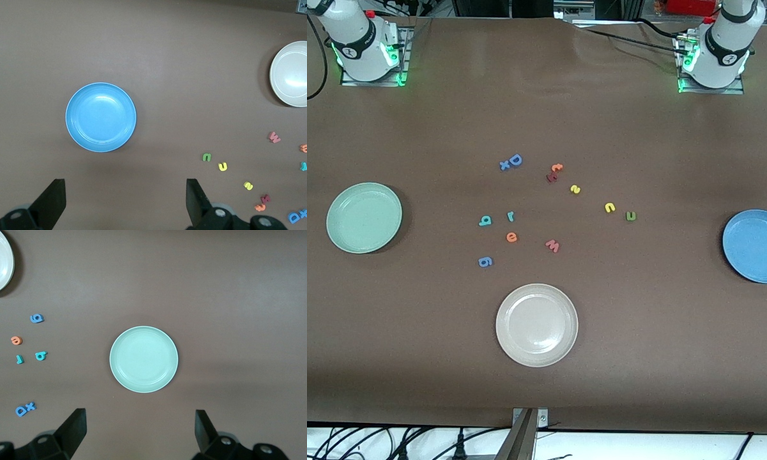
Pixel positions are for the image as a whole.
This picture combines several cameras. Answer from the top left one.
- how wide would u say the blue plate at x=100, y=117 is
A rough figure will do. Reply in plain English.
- I'd put it at 20 centimeters.
